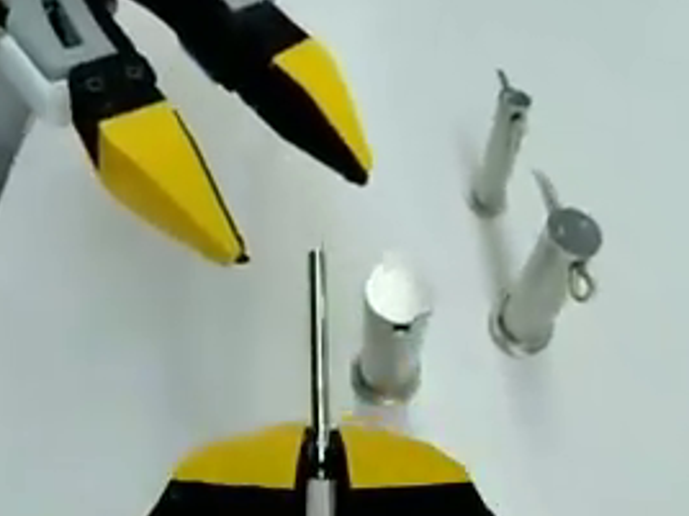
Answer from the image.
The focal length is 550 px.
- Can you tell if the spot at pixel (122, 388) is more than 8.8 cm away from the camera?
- Yep
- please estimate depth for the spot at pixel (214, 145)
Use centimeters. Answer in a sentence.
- From where the picture was taken, the spot at pixel (214, 145) is about 27 cm away.
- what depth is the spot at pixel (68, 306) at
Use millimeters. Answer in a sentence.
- In camera coordinates, the spot at pixel (68, 306) has a depth of 211 mm.
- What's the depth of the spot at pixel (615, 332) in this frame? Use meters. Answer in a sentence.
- In this image, the depth of the spot at pixel (615, 332) is roughly 0.20 m.
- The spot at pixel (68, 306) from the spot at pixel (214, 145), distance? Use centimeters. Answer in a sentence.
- The spot at pixel (214, 145) lies at a distance from the spot at pixel (68, 306) of about 11 cm.
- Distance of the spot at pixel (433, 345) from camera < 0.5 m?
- Yep
